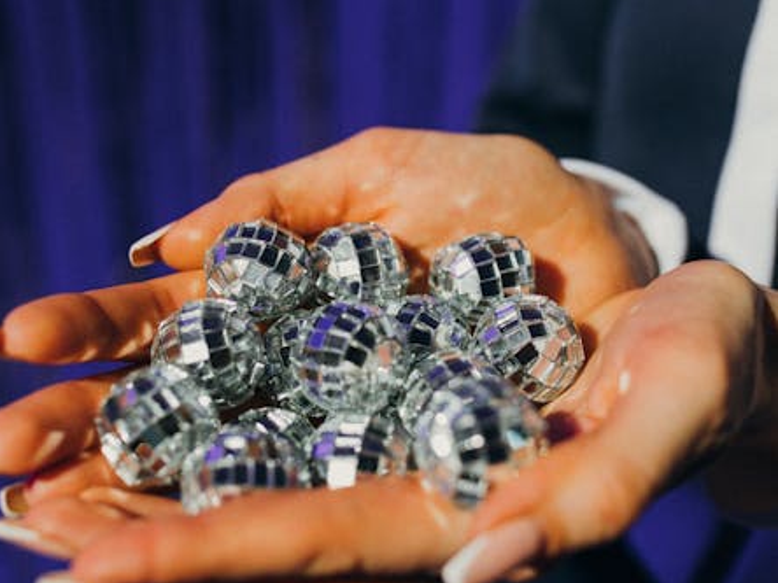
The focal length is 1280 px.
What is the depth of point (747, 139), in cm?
36.2
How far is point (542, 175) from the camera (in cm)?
37.9
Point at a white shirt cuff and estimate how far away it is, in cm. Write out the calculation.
Pixel: (642, 210)
Opposite edges: (565, 158), (686, 252)
Size in pixels = √((686 − 565)² + (252 − 158)²) = 153 px
Real size ≈ 4.6 cm
Distance from the camera = focal length × real size / size in pixels = 1280 × 4.6 / 153 = 38.5 cm
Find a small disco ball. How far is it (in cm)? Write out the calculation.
Pixel: (475, 436)
Opposite edges: (423, 477), (524, 398)
Size in pixels = √((524 − 423)² + (477 − 398)²) = 128 px
Real size ≈ 3.1 cm
Distance from the camera = focal length × real size / size in pixels = 1280 × 3.1 / 128 = 31.0 cm
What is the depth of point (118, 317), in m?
0.345
